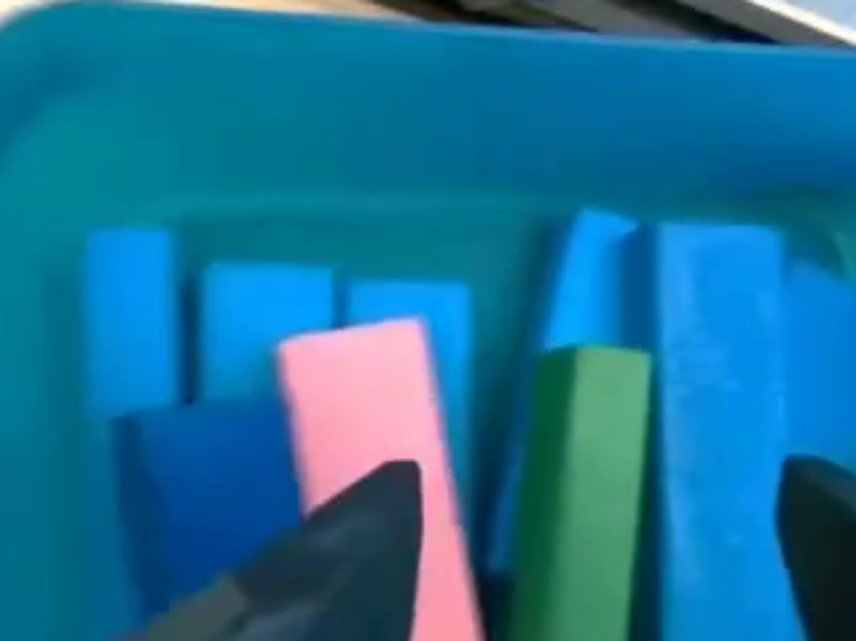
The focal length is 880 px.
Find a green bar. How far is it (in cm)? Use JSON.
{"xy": [580, 564], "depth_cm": 14.7}
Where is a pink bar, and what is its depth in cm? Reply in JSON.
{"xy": [363, 409], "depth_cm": 14.8}
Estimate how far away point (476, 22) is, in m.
0.181
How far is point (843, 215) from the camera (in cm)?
19.6
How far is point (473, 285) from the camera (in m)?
0.177
